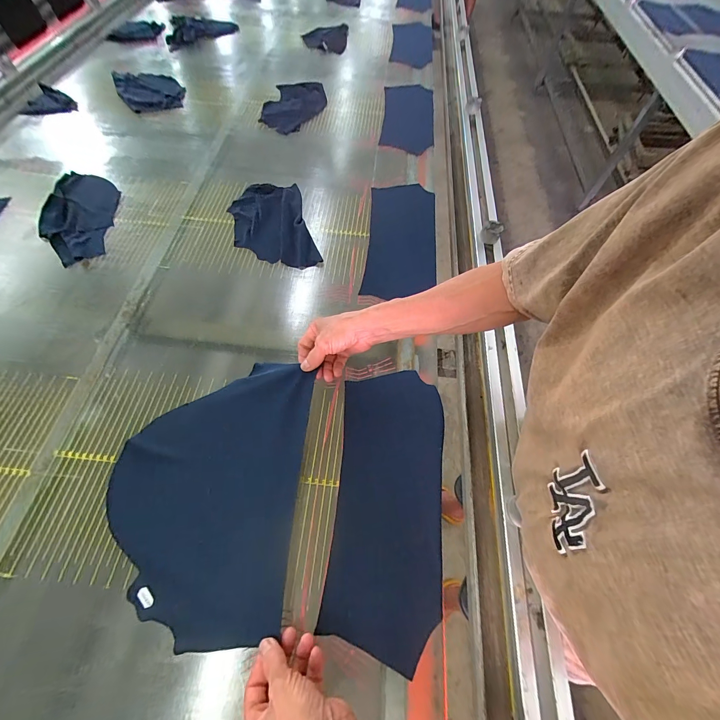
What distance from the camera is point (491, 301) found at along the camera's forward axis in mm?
406

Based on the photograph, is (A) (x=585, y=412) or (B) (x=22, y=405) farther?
(B) (x=22, y=405)

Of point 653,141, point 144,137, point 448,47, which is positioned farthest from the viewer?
point 653,141

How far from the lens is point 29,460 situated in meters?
0.444

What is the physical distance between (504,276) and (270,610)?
476 mm

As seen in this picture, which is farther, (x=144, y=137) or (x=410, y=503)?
(x=144, y=137)

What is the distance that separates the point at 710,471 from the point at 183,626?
0.488 metres

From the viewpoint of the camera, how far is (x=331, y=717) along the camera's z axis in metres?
0.275

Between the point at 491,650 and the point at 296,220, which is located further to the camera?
the point at 296,220

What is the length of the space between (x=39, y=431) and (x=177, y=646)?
0.347 metres

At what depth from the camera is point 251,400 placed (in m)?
0.490

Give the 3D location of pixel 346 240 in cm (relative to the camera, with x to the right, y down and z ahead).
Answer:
(-2.9, -24.6, 67.7)

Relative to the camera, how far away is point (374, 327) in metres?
0.447

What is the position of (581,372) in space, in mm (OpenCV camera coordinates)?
(175, 10, 259)

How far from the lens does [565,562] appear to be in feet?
0.852

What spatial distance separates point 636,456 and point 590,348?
0.089 meters

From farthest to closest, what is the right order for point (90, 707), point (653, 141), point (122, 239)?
point (653, 141)
point (122, 239)
point (90, 707)

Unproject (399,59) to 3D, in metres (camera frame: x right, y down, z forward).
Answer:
(0.128, -0.966, 1.054)

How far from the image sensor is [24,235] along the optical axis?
2.099 ft

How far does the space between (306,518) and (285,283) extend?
40.7 cm

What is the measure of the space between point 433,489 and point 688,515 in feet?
1.089

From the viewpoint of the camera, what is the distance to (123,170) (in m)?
0.729

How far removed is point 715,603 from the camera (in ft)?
0.479
